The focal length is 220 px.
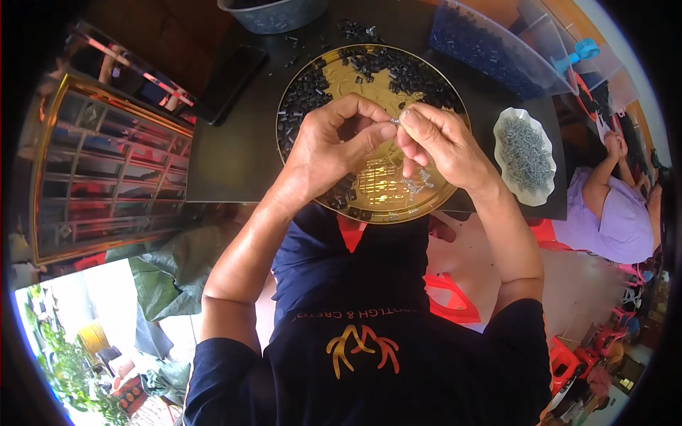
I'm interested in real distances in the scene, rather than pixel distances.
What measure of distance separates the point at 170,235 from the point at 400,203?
0.73 metres

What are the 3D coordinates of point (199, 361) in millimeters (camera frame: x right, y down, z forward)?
(-164, 159, 167)

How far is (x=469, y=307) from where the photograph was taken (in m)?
0.70

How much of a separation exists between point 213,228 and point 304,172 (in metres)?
0.65

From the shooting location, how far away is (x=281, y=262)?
464 millimetres

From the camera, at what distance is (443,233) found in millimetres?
1012

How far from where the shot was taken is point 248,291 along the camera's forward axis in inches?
10.74

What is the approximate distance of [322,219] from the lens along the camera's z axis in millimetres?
470

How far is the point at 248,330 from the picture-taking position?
0.26m

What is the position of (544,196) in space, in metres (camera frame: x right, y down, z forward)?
(0.390, -0.049, 0.288)

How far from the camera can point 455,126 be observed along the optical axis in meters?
0.17

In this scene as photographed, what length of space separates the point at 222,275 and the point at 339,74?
0.35 meters

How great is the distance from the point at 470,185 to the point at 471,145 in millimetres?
41

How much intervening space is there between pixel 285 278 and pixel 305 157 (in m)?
0.34

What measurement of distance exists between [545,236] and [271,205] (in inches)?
39.50

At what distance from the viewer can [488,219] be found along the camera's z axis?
0.24 meters

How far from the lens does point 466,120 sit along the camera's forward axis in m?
0.30

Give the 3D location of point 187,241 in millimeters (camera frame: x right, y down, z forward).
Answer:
(-533, 67, 602)
